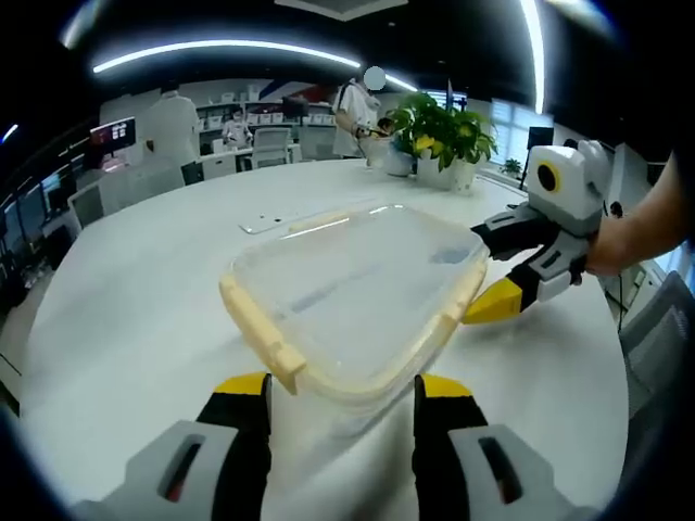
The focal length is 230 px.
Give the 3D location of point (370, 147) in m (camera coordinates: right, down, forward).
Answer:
(0.108, -0.494, 0.827)

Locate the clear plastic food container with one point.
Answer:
[353, 288]

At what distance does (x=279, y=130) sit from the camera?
2.266 m

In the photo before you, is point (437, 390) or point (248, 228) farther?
point (248, 228)

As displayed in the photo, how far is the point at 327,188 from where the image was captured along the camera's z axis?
554 millimetres

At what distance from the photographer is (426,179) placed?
69.0cm

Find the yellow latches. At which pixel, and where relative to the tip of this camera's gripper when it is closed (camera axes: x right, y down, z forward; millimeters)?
[266, 331], offset (-26, -28, -45)

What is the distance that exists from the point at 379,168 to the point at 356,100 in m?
0.834

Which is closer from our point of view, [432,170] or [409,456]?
[409,456]

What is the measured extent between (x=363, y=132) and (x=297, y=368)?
1395 mm

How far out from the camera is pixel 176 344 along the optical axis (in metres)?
0.144

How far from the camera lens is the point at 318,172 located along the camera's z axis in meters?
0.767

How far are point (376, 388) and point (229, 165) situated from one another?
280.6 cm

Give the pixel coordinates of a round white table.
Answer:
[119, 326]

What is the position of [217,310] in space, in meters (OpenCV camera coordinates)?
(-0.113, 0.037, 0.181)

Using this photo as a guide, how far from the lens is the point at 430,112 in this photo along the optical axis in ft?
1.706

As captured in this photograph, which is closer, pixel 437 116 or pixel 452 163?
pixel 437 116

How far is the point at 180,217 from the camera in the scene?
379 mm

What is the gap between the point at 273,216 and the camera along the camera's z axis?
0.374 metres

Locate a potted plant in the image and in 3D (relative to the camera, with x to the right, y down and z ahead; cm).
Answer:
(440, 136), at (28.1, -38.8, 54.3)

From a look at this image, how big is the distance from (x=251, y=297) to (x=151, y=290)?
0.676ft
